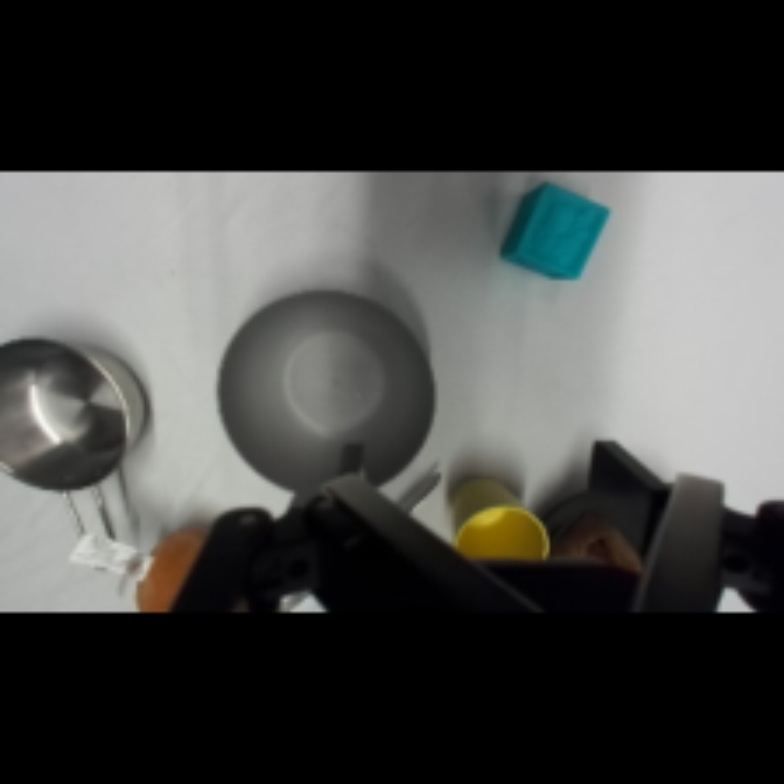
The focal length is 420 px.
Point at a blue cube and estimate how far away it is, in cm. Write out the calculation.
Position in the image: (554, 232)
Opposite edges: (519, 218), (593, 249)
Size in pixels = sqrt((593 - 519)^2 + (249 - 218)^2) = 80 px
Physical size ≈ 6.1 cm
Depth = focal length * physical size / size in pixels = 420 * 6.1 / 80 = 32.0 cm
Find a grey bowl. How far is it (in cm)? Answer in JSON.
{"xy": [306, 379], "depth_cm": 39.1}
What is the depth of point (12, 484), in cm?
41.2
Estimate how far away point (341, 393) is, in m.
0.396
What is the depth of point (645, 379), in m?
0.405
